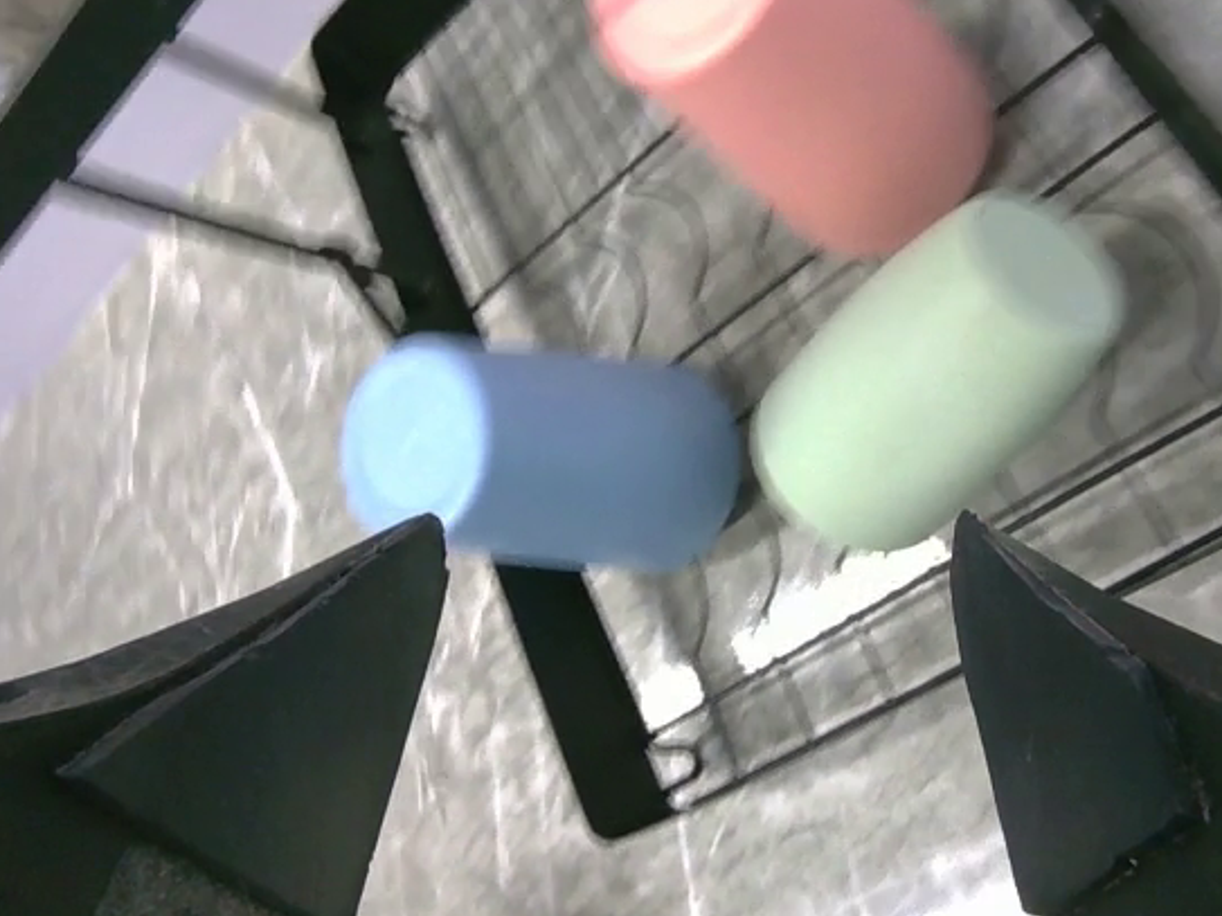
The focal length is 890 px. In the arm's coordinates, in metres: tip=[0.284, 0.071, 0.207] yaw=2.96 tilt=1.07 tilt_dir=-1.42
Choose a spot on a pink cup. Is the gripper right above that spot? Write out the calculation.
Pink cup: pixel (743, 10)
Spot straight below the gripper: (994, 532)
Error right in the picture ≈ -0.017 m
Error up in the picture ≈ 0.125 m
Picture right, in the arm's axes = (cos(yaw), sin(yaw)) = (cos(2.96), sin(2.96)) = (-0.984, 0.181)
Picture up, in the arm's axes = (-sin(yaw), cos(yaw)) = (-0.181, -0.984)
Move = error right * picture right + error up * picture up = -0.017 * (-0.984, 0.181) + 0.125 * (-0.181, -0.984) = (-0.006, -0.126) m
New position = tip + move = (0.284, 0.071) + (-0.006, -0.126) = (0.278, -0.055) m
Distance to move = sqrt((-0.006)^2 + (-0.126)^2) = 0.126 m
Lined up (within 0.02 m)? 0.126 >= 0.02, so no
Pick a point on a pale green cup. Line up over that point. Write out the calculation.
Pale green cup: pixel (944, 367)
Spot straight below the gripper: (994, 532)
Error right in the picture ≈ 0.011 m, ignoring height (the point only appears left of the landing spot because of the viewpoint)
Error up in the picture ≈ 0.046 m
Picture right, in the arm's axes = (cos(yaw), sin(yaw)) = (cos(2.96), sin(2.96)) = (-0.984, 0.181)
Picture up, in the arm's axes = (-sin(yaw), cos(yaw)) = (-0.181, -0.984)
Move = error right * picture right + error up * picture up = 0.011 * (-0.984, 0.181) + 0.046 * (-0.181, -0.984) = (-0.019, -0.043) m
New position = tip + move = (0.284, 0.071) + (-0.019, -0.043) = (0.265, 0.028) m
Distance to move = sqrt((-0.019)^2 + (-0.043)^2) = 0.047 m
Lined up before the move (within 0.02 m)? 0.047 >= 0.02, so no
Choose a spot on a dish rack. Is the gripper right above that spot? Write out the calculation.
Dish rack: pixel (543, 210)
Spot straight below the gripper: (994, 532)
Error right in the picture ≈ -0.217 m
Error up in the picture ≈ 0.159 m
Picture right, in the arm's axes = (cos(yaw), sin(yaw)) = (cos(2.96), sin(2.96)) = (-0.984, 0.181)
Picture up, in the arm's axes = (-sin(yaw), cos(yaw)) = (-0.181, -0.984)
Move = error right * picture right + error up * picture up = -0.217 * (-0.984, 0.181) + 0.159 * (-0.181, -0.984) = (0.185, -0.196) m
New position = tip + move = (0.284, 0.071) + (0.185, -0.196) = (0.469, -0.125) m
Distance to move = sqrt(0.185^2 + (-0.196)^2) = 0.270 m
Lined up (within 0.02 m)? 0.270 >= 0.02, so no
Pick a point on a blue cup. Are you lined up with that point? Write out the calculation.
Blue cup: pixel (554, 460)
Spot straight below the gripper: (994, 532)
Error right in the picture ≈ -0.097 m
Error up in the picture ≈ 0.022 m
Picture right, in the arm's axes = (cos(yaw), sin(yaw)) = (cos(2.96), sin(2.96)) = (-0.984, 0.181)
Picture up, in the arm's axes = (-sin(yaw), cos(yaw)) = (-0.181, -0.984)
Move = error right * picture right + error up * picture up = -0.097 * (-0.984, 0.181) + 0.022 * (-0.181, -0.984) = (0.091, -0.039) m
New position = tip + move = (0.284, 0.071) + (0.091, -0.039) = (0.375, 0.032) m
Distance to move = sqrt(0.091^2 + (-0.039)^2) = 0.099 m
Lined up (within 0.02 m)? 0.099 >= 0.02, so no
